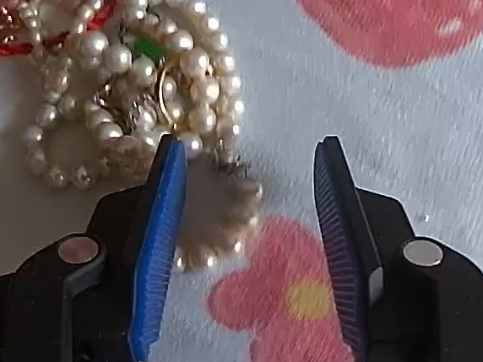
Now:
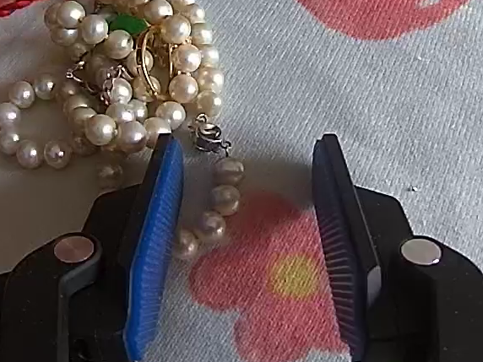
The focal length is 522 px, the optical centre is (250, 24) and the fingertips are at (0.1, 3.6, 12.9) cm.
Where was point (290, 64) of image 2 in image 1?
[311, 91]
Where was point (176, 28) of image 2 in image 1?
[195, 61]
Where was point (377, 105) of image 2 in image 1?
[394, 134]
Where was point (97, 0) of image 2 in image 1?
[122, 24]
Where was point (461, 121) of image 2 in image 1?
[475, 150]
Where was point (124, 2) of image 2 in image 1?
[148, 29]
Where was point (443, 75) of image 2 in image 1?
[460, 104]
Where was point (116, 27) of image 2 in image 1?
[139, 54]
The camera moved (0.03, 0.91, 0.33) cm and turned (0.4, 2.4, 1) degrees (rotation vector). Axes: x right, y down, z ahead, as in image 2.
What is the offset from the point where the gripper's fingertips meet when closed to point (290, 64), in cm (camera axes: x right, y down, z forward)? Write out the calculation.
In image 1: (311, 91)
Lens distortion: small
Corrected for the turn = (311, 91) rotated by (-0.4, -2.4, -1) degrees = (290, 94)
Parallax in y = 94 - 64 = 30 px
Pixels from centre = 94 - 24 = 70 px
Depth = (focal length * move down - pixels from centre * move ahead) / parallax = (522 * 0.91 - 70 * 0.33) / 30 = (475.02 - 23.1) / 30 = 451.92 / 30 = 15.1 cm
Right of the camera = (x - centre x) * depth / focal length = (290 - 250) * 15.1 / 522 = 1.2 cm
Down from the camera = (y - centre y) * depth / focal length = (64 - 24) * 15.1 / 522 = 1.2 cm
Offset = (right, down, depth) - fingertips = (1.2, 1.2, 15.1) - (0.1, 3.6, 12.9) = (1.1, -2.4, 2.2) cm
Would closing now pinch that exact spot? no
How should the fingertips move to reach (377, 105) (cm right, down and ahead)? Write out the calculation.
In image 1: (394, 134)
Lens distortion: too large to triangulate
Estimated depth ~ 13.9 cm
Right of the camera = (x - centre x) * depth / focal length = (377 - 250) * 13.9 / 522 = 3.4 cm
Down from the camera = (y - centre y) * depth / focal length = (105 - 24) * 13.9 / 522 = 2.2 cm
Offset = (right, down, depth) - fingertips = (3.4, 2.2, 13.9) - (0.1, 3.6, 12.9) = (3.3, -1.4, 1.0) cm
Would closing now pinch that exact spot? maybe
